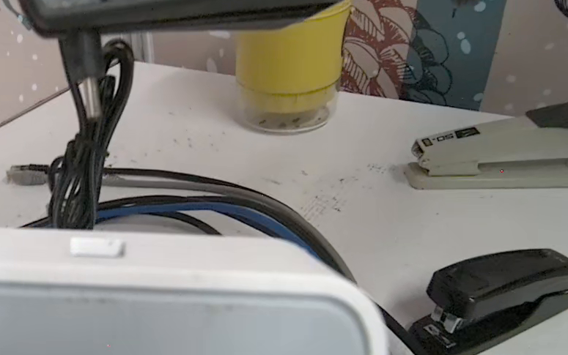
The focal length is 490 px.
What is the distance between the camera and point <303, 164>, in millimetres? 525
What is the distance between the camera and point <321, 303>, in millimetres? 68
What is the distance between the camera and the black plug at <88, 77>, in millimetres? 114
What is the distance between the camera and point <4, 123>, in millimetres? 641
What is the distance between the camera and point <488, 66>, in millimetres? 686
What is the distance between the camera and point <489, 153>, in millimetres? 493
